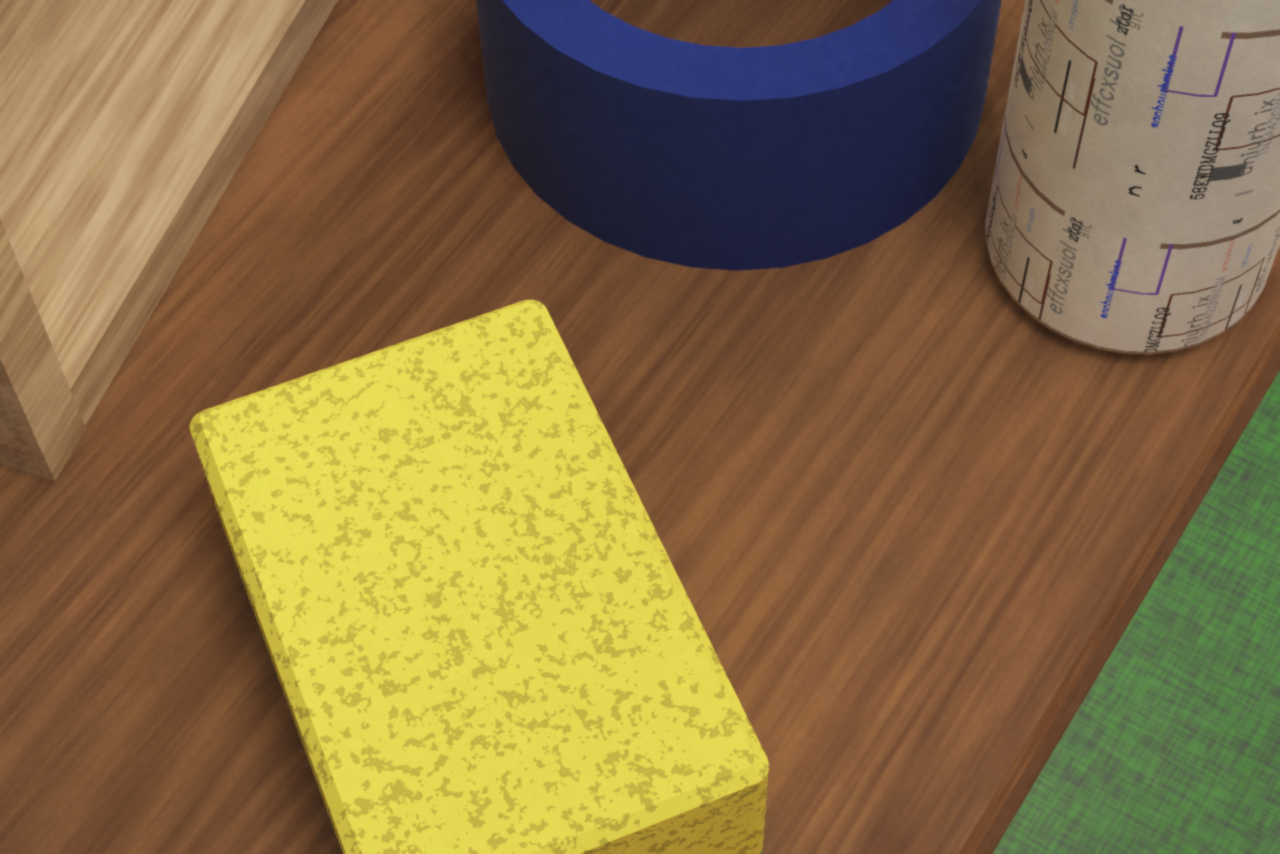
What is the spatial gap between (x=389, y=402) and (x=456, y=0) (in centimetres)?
13.2

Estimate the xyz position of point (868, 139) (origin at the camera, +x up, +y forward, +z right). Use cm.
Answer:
(5.1, 40.0, 4.1)

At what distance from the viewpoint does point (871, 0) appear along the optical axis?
46.1cm

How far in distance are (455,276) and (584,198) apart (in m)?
0.029

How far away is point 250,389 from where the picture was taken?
41.0 centimetres

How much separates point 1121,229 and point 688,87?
77mm

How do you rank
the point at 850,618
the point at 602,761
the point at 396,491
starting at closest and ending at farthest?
1. the point at 602,761
2. the point at 396,491
3. the point at 850,618

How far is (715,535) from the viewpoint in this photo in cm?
39.2

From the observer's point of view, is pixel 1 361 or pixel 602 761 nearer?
pixel 602 761

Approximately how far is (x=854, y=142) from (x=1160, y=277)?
0.192 ft

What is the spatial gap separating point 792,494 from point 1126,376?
66 mm

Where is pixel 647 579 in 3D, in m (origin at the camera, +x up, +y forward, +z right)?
(-0.023, 0.342, 0.001)

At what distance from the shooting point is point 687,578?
15.24 inches

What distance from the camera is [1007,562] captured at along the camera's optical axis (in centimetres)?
38.8

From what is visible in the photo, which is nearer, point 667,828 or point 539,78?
point 667,828

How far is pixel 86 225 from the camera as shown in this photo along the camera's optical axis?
41.6 centimetres

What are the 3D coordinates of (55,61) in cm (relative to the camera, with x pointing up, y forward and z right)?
(7.1, 43.8, -11.4)

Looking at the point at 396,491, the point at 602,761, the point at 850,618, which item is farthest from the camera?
the point at 850,618

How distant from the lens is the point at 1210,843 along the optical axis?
1.269 metres

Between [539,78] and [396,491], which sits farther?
[539,78]

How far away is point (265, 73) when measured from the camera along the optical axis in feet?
1.436

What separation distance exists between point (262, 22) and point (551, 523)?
0.483ft

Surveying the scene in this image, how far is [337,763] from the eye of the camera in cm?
32.6
